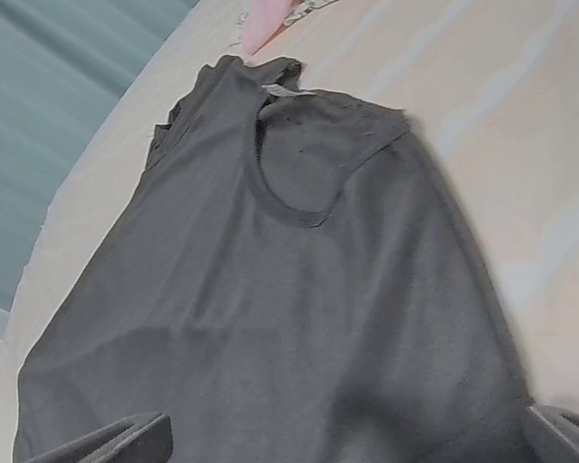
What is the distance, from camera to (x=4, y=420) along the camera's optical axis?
63.1cm

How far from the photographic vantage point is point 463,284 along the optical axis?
12.6 centimetres

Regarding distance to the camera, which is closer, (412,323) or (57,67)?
(412,323)

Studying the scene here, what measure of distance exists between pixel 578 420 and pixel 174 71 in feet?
2.70

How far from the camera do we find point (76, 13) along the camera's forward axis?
1352 millimetres

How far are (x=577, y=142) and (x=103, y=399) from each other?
0.36 metres

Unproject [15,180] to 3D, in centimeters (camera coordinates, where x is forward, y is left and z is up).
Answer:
(175.9, 139.7, 25.0)

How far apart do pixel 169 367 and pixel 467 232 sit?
19.9cm

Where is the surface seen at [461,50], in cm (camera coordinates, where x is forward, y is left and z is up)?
(18.2, -9.0, 9.7)

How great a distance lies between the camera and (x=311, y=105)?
249 mm

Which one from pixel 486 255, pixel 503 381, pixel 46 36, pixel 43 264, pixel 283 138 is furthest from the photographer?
pixel 46 36

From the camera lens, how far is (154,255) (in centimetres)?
33.8

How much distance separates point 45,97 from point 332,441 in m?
1.91

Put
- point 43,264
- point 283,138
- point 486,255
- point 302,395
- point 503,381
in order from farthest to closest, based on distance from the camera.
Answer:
point 43,264
point 283,138
point 302,395
point 486,255
point 503,381

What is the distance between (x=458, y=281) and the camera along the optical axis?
0.13m

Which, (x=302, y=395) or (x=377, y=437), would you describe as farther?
(x=302, y=395)

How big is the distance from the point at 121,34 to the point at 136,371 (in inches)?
63.10

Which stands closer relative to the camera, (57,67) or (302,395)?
(302,395)

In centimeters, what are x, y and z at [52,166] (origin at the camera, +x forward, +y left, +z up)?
(176.6, 117.6, 31.0)

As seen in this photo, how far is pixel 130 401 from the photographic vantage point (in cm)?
26.2

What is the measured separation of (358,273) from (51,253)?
37.65 inches

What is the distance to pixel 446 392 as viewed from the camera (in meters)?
0.11

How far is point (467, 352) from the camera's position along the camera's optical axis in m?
0.12
